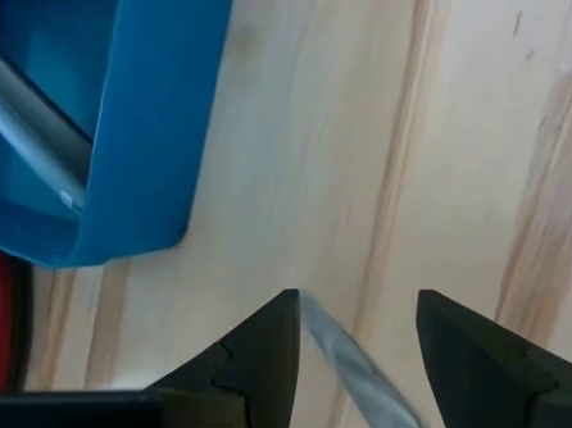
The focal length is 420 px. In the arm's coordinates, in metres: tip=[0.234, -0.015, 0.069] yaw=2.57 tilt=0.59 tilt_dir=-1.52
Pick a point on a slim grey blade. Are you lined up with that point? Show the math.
Slim grey blade: at (350, 377)
Where the gripper would land: (408, 298)
Gap right in the picture ≈ -0.027 m
Gap up in the picture ≈ -0.035 m
Picture right, in the arm's axes = (cos(yaw), sin(yaw)) = (cos(2.57), sin(2.57)) = (-0.841, 0.541)
Picture up, in the arm's axes = (-sin(yaw), cos(yaw)) = (-0.541, -0.841)
Move = gap right · picture right + gap up · picture up = -0.027 · (-0.841, 0.541) + (-0.035) · (-0.541, -0.841) = (0.042, 0.015) m
Target = tip + move = (0.234, -0.015) + (0.042, 0.015) = (0.276, 0.000) m
Distance to move = √(0.042² + 0.015²) = 0.045 m
Lined up (within 0.02 m)? 0.045 ≥ 0.02, so no
